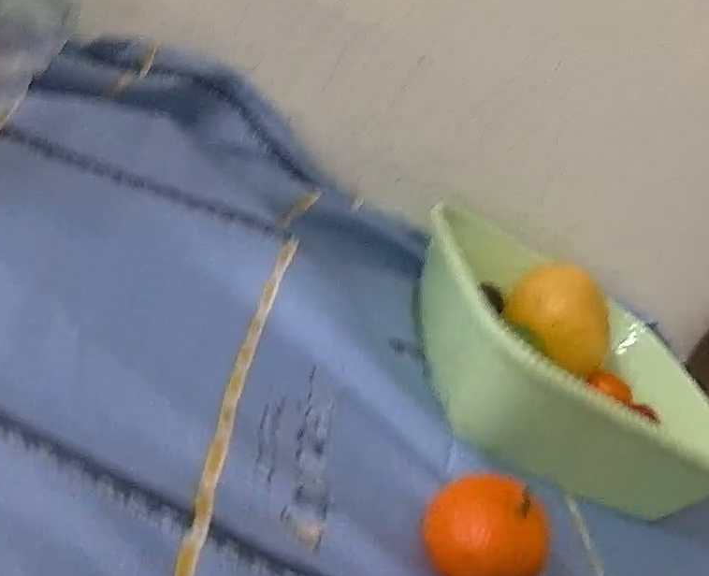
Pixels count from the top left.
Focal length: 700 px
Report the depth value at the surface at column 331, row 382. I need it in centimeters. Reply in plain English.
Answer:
The range from the camera to the surface at column 331, row 382 is 25.8 centimeters.
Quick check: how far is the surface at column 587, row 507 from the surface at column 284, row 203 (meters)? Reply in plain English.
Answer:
Measured point to point, the surface at column 587, row 507 and the surface at column 284, row 203 are 0.210 meters apart.
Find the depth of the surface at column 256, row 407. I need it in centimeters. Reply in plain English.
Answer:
From where the picture was taken, the surface at column 256, row 407 is about 22.4 centimeters away.
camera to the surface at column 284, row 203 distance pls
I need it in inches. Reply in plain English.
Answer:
Along the camera's viewing axis, the surface at column 284, row 203 is 14.1 inches out.
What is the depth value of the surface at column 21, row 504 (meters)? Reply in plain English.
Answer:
Relative to the camera, the surface at column 21, row 504 sits at a depth of 0.148 meters.
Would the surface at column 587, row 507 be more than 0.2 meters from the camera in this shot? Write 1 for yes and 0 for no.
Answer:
1
